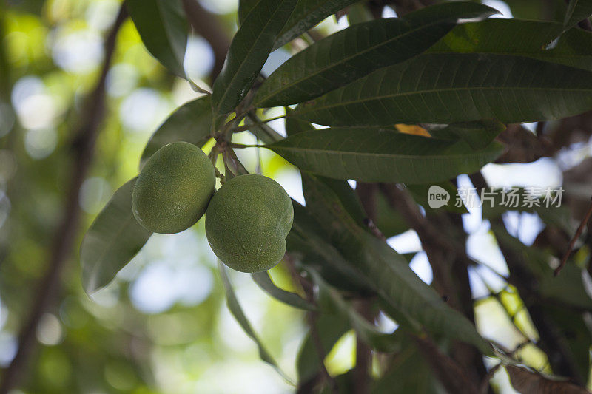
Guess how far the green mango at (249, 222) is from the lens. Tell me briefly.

60.2 centimeters or so.

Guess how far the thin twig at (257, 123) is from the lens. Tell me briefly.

71.2 centimeters or so.

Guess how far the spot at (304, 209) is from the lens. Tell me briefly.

75.8 centimeters or so.

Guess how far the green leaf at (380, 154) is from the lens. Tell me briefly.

70.0 centimeters or so.

